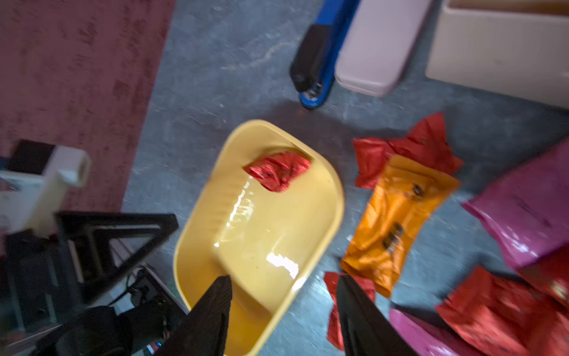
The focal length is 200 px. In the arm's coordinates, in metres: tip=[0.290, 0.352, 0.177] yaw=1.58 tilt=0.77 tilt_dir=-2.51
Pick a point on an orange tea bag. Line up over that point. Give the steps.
Orange tea bag: at (397, 216)
Spot straight below the gripper: (350, 240)
Gap right in the image ≈ 0.049 m
Gap up in the image ≈ 0.030 m
Image right, in the arm's axes = (cos(yaw), sin(yaw)) = (cos(1.58), sin(1.58)) = (-0.009, 1.000)
Image up, in the arm's axes = (-sin(yaw), cos(yaw)) = (-1.000, -0.009)
Move = gap right × image right + gap up × image up = 0.049 × (-0.009, 1.000) + 0.030 × (-1.000, -0.009) = (-0.030, 0.049) m
Goal = tip + move = (0.290, 0.352) + (-0.030, 0.049) = (0.260, 0.401) m
Length of the move = √((-0.030)² + 0.049²) = 0.057 m
Lined up already (within 0.02 m)? 0.057 ≥ 0.02, so no
